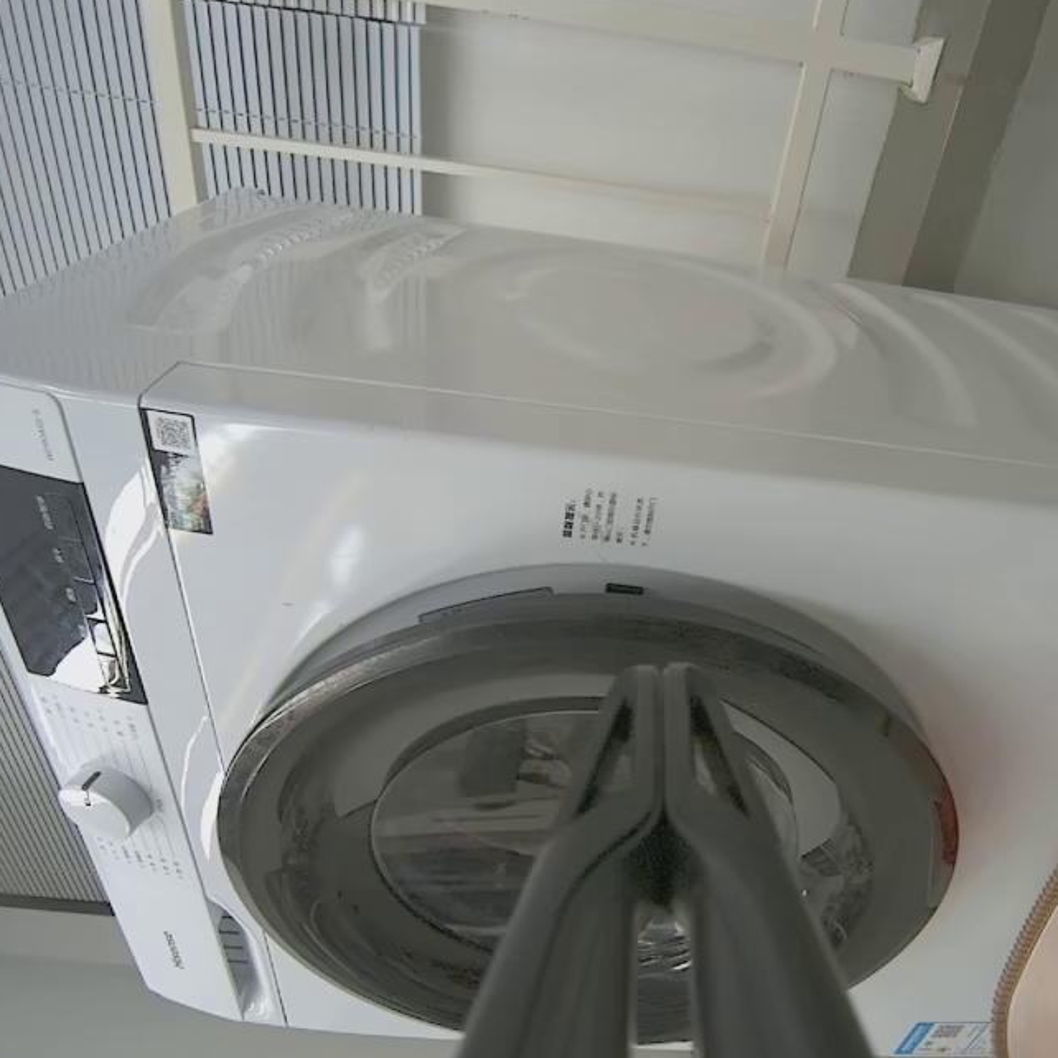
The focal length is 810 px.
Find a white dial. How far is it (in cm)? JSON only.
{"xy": [106, 805], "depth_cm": 54.5}
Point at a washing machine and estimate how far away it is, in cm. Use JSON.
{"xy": [384, 467], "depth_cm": 42.0}
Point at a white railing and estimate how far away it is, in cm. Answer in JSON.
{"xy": [809, 46], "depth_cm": 110.8}
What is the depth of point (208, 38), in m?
1.12
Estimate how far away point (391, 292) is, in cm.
57.7
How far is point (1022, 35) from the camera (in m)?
0.97
